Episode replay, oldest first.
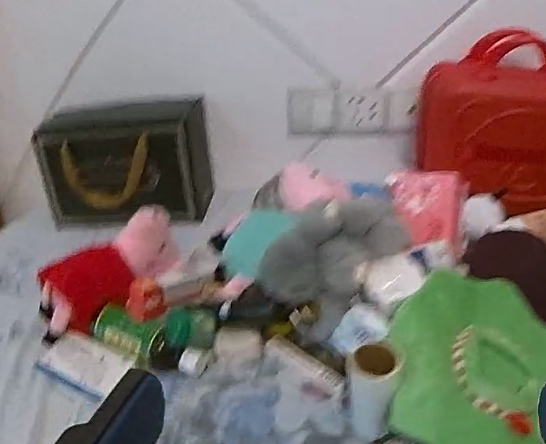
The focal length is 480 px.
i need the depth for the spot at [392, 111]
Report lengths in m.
0.762m
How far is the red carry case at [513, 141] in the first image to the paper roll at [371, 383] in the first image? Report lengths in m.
0.435m
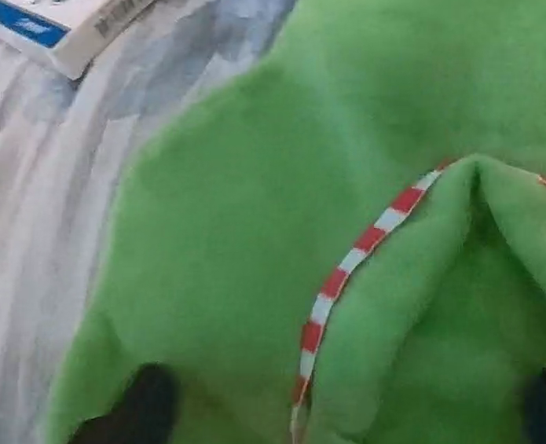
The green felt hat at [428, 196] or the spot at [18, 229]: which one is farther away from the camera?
The spot at [18, 229]
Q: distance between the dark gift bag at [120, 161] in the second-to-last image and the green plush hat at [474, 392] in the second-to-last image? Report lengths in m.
0.580m
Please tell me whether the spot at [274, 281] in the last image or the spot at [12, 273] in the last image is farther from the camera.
The spot at [12, 273] in the last image
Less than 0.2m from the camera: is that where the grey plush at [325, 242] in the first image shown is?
No
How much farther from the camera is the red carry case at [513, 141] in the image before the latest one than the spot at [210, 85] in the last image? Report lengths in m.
0.464m
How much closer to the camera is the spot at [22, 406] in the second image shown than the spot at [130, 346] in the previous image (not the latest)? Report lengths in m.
0.373m
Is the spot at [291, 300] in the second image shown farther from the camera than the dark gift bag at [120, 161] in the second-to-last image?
No
